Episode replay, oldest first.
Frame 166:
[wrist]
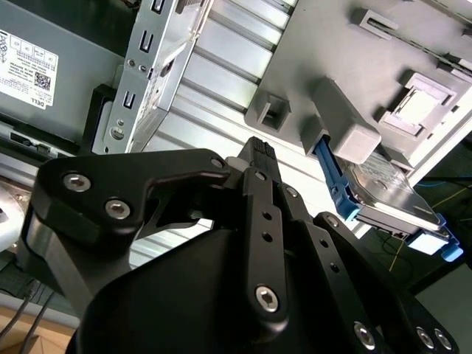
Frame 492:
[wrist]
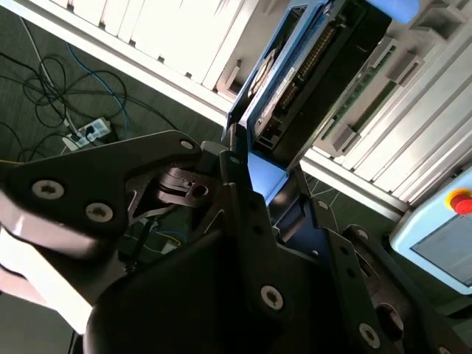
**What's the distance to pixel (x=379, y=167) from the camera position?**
44.4 cm

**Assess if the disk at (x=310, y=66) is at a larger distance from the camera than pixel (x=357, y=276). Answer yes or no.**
yes

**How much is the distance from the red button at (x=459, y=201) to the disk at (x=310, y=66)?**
41.3 cm

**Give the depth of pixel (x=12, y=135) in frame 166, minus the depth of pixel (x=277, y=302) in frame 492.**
14.1 cm

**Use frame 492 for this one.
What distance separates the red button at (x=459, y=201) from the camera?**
40.9 cm

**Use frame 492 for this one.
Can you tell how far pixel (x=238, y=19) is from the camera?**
35.0 cm

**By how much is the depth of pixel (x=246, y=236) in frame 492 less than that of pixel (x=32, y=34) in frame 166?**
9.9 cm

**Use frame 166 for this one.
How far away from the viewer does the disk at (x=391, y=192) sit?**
27.2 cm

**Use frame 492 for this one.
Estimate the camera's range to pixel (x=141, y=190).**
9.5 cm

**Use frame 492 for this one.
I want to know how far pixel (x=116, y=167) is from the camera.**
8.3 cm

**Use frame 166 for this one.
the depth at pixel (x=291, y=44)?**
31.5 cm

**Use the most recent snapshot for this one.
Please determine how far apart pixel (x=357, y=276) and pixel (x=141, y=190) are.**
7.2 cm

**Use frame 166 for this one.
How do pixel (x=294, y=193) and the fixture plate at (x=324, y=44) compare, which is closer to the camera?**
pixel (x=294, y=193)

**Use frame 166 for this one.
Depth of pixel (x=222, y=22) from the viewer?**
31.1 cm

